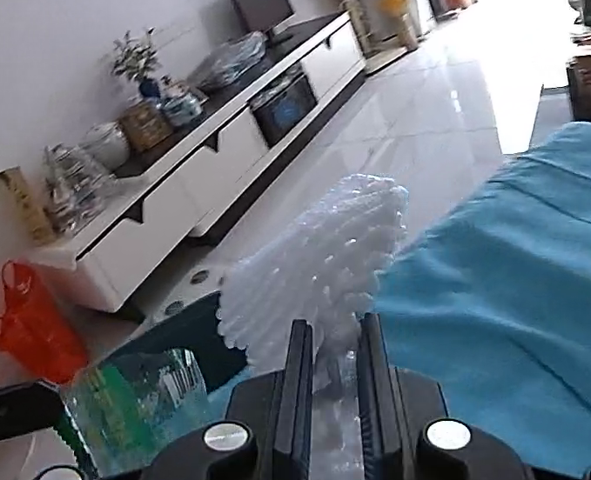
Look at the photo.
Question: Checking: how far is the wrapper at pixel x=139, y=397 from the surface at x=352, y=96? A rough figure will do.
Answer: Roughly 2.7 m

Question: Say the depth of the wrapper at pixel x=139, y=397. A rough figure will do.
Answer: Roughly 0.2 m

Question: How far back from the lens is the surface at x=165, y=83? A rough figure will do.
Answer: Roughly 2.1 m

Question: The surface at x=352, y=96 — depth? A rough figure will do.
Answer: Roughly 2.8 m

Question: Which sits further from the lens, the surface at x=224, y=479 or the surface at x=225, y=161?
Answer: The surface at x=225, y=161

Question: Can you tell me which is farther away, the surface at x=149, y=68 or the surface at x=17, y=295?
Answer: The surface at x=149, y=68

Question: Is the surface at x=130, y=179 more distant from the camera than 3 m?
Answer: Nope

